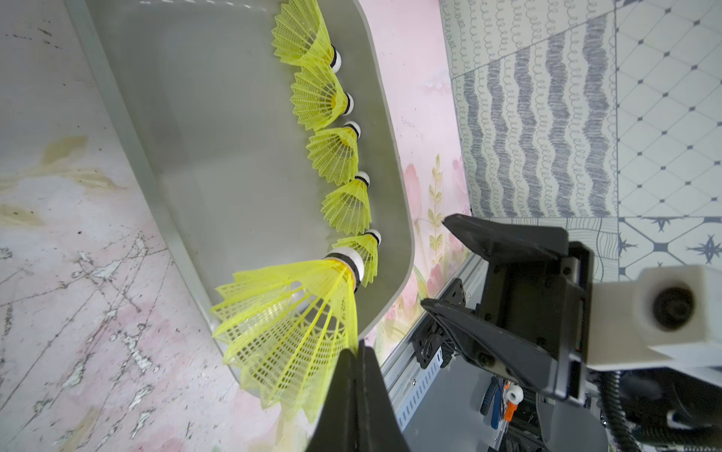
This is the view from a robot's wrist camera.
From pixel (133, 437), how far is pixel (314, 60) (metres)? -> 0.347 metres
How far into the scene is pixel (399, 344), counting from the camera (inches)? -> 16.9 inches
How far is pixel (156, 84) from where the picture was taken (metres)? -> 0.204 metres
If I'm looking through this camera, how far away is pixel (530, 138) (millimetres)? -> 570 millimetres
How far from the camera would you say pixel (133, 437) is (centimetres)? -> 19.7 centimetres
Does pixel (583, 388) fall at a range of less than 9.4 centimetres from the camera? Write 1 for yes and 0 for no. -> 0
